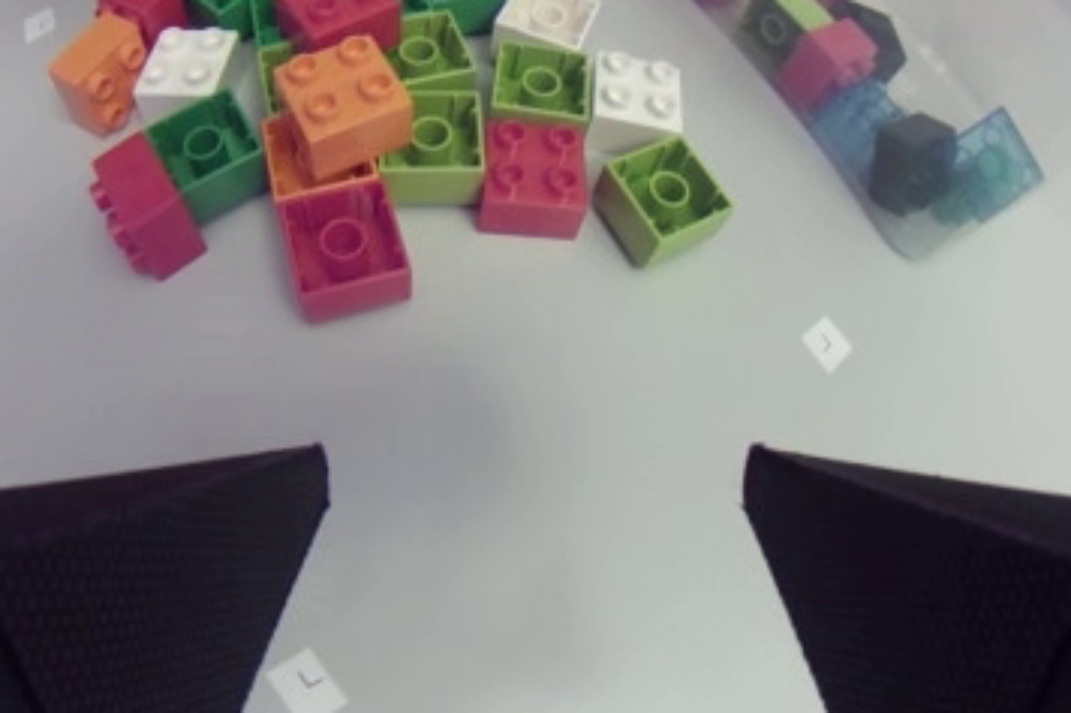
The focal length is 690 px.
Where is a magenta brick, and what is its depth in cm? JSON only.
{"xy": [527, 203], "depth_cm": 20.2}
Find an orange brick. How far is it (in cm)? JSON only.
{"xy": [341, 91], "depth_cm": 17.8}
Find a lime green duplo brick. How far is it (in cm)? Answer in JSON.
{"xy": [663, 203], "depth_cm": 20.8}
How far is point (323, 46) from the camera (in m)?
0.191
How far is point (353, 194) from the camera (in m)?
0.189
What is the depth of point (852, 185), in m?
0.252
